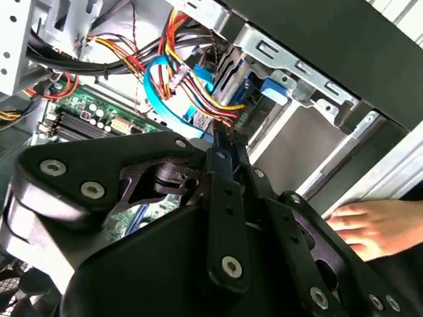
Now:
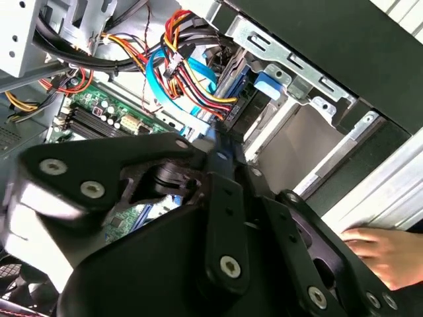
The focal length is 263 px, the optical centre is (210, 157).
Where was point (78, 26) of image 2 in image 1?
[61, 29]
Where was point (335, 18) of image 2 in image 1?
[342, 26]
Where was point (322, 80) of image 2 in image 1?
[327, 84]
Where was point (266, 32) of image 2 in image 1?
[274, 41]
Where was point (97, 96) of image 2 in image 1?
[84, 99]
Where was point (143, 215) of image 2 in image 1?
[139, 215]
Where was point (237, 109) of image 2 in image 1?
[245, 116]
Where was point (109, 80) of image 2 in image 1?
[95, 82]
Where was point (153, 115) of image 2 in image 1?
[144, 116]
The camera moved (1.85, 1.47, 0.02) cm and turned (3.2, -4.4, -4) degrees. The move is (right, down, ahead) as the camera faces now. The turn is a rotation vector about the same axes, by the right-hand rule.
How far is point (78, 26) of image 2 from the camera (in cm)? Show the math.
Match in image 1: (61, 29)
Lens distortion: small
Without the rotation = (61, 29) rotated by (-3.2, 4.4, 4) degrees = (98, 42)
Disparity in x = 98 − 78 = 20 px
Pixels from centre = 98 − 210 = -112 px
Depth = (focal length × move right − pixels from centre × move ahead) ÷ disparity = (263 × 1.85 − (-112) × 0.02) ÷ 20 = (486.55 − (-2.24)) ÷ 20 = 488.79 ÷ 20 = 24.4 cm
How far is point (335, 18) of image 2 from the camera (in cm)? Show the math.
Match in image 1: (342, 26)
Lens distortion: small
Without the rotation = (342, 26) rotated by (-3.2, 4.4, 4) degrees = (373, 49)
Disparity in x = 373 − 335 = 38 px
Pixels from centre = 373 − 210 = 163 px
Depth = (focal length × move right − pixels from centre × move ahead) ÷ disparity = (263 × 1.85 − 163 × 0.02) ÷ 38 = (486.55 − 3.26) ÷ 38 = 483.29 ÷ 38 = 12.7 cm
